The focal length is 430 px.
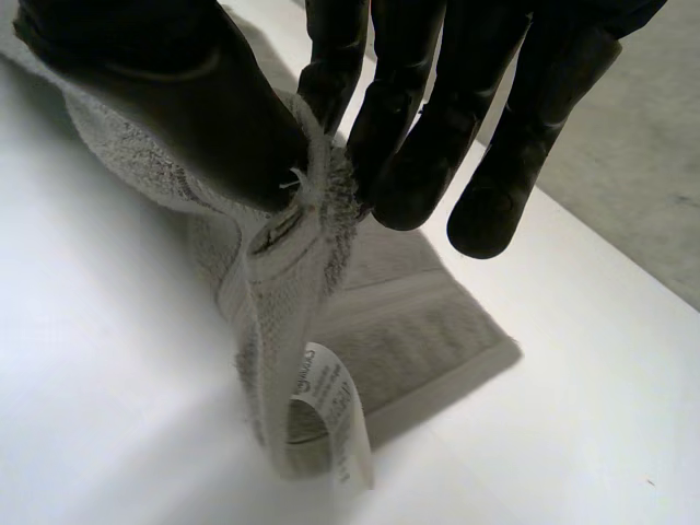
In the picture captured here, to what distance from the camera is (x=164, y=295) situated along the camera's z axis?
26.4cm

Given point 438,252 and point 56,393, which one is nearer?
point 56,393

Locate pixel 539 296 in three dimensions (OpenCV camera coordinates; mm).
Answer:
(200, 39, 443)

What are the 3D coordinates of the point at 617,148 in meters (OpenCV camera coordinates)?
(0.397, -0.162, 0.625)

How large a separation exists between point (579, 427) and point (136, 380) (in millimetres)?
316

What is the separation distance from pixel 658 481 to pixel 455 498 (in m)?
0.20

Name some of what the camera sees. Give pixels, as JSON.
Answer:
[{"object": "white label", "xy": [334, 421]}]

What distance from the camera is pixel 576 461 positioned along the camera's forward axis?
0.30 metres

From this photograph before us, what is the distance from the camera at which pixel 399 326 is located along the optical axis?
1.066ft

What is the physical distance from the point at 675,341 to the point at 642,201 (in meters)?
0.22

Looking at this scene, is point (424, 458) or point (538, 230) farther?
point (538, 230)

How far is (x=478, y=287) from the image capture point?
40.3 centimetres

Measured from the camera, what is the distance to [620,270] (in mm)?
604

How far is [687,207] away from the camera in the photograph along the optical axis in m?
0.59

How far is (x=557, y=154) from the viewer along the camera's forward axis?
0.68 metres

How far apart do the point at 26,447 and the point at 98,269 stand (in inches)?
4.12

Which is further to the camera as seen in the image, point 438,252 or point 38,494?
point 438,252

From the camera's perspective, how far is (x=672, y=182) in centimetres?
59.7
